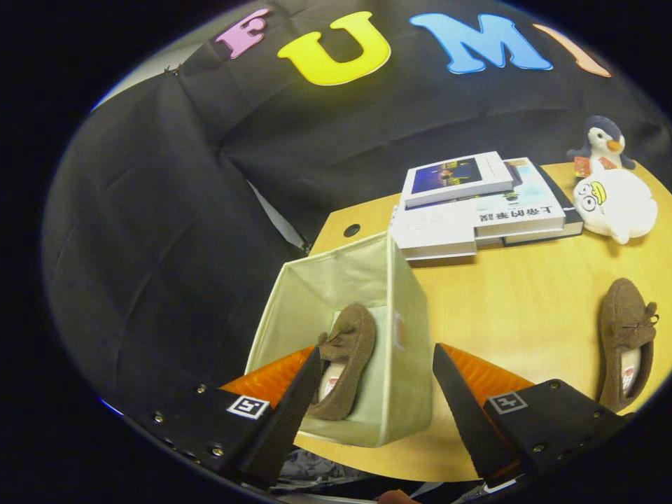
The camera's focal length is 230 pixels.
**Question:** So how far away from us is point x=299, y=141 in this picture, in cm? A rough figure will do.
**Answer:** The depth is 73 centimeters.

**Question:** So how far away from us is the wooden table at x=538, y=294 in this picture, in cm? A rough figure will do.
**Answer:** The depth is 24 centimeters.

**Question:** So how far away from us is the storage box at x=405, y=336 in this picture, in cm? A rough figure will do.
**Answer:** The depth is 22 centimeters.

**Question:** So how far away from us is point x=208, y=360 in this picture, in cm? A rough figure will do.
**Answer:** The depth is 66 centimeters.

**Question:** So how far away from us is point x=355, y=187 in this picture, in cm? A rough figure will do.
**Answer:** The depth is 80 centimeters.

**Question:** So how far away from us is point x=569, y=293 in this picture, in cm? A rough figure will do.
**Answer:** The depth is 20 centimeters.

